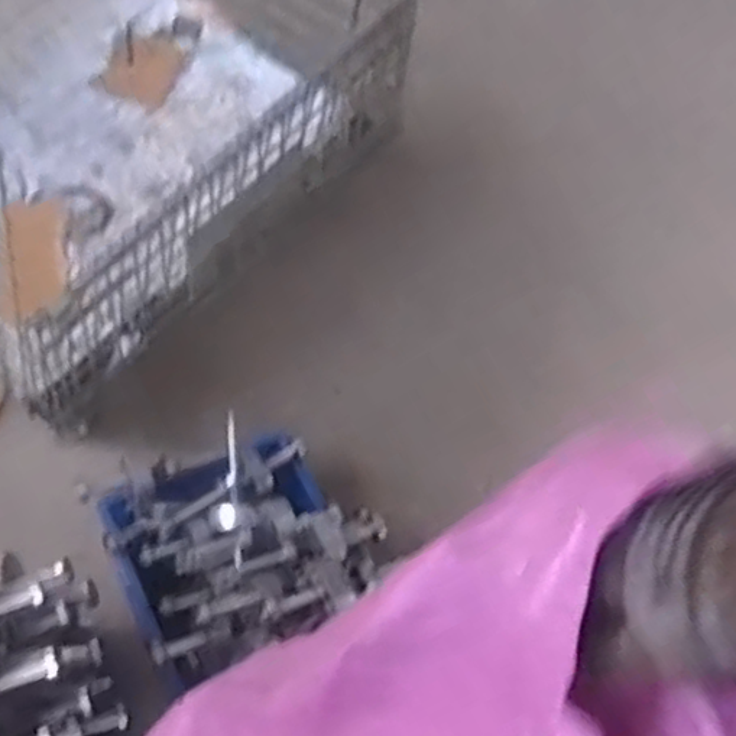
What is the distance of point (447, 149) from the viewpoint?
230.0 centimetres

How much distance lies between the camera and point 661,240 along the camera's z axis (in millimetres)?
2275

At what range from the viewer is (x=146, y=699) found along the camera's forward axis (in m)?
1.292

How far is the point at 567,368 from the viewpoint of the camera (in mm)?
1744

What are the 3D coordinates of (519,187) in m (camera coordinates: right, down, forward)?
(0.333, -0.413, 2.317)

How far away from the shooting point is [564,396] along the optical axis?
1.717 m

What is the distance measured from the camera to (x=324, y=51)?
1.639 metres

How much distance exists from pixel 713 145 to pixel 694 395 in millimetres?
540

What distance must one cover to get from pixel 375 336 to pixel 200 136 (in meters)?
0.448

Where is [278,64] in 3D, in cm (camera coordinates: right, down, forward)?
(-16.7, -52.8, 167.9)

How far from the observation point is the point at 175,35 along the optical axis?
66.76 inches

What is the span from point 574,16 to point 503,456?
1130 mm

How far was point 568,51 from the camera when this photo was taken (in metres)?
2.268

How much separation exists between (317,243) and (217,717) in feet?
2.945

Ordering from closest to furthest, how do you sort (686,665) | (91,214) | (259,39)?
(686,665) → (91,214) → (259,39)

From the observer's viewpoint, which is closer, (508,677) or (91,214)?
(508,677)

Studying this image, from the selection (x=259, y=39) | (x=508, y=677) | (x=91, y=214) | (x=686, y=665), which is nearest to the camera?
(x=686, y=665)

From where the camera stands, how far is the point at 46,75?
5.299ft

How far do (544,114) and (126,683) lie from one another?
1619 millimetres

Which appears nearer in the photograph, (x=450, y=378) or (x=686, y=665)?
(x=686, y=665)

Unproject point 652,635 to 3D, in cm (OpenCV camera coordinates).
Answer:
(11.7, 11.4, 41.5)

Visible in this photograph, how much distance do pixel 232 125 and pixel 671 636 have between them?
1345 millimetres

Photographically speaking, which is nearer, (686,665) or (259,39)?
(686,665)
